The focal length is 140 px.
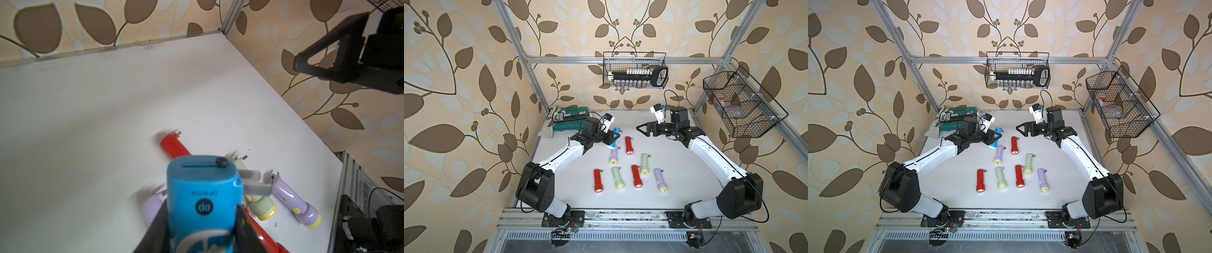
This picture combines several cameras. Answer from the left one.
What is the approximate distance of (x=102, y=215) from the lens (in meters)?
0.218

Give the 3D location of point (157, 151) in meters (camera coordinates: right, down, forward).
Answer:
(-0.093, 0.049, 0.295)

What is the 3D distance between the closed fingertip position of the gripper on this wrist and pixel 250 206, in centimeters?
27.0

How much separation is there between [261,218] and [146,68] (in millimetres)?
439

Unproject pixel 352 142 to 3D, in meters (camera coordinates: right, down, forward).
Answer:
(0.598, 0.061, 0.554)

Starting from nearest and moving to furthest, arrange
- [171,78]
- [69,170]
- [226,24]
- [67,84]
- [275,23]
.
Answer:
[69,170] < [67,84] < [171,78] < [275,23] < [226,24]

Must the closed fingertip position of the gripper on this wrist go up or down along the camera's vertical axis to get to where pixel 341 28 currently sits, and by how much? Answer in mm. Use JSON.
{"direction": "up", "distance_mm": 162}

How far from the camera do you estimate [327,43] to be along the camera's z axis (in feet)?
0.563

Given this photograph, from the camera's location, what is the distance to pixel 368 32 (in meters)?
0.166

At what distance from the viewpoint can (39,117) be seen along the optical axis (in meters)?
0.247

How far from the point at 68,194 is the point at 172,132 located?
0.195 meters

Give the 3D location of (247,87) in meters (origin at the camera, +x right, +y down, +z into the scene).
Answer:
(0.173, -0.138, 0.524)

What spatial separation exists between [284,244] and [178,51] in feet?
1.837

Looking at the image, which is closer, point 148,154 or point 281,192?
point 148,154

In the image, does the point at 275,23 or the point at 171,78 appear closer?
the point at 171,78

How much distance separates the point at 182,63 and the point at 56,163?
37.6 centimetres

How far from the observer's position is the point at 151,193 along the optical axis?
10.09 inches

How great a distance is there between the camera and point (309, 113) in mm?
617

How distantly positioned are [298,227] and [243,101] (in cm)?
34.6

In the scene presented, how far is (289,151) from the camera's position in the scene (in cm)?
44.5

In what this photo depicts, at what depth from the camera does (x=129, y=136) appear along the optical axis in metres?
0.289

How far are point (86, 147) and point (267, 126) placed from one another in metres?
0.476

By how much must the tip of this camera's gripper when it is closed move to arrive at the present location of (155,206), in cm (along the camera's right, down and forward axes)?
(-7.3, 6.7, 12.5)

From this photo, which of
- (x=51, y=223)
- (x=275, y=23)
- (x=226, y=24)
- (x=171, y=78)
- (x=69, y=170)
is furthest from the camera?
(x=226, y=24)

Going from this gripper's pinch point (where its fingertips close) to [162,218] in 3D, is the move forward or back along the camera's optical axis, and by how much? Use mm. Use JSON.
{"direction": "back", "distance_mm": 21}

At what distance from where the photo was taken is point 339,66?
0.608 feet
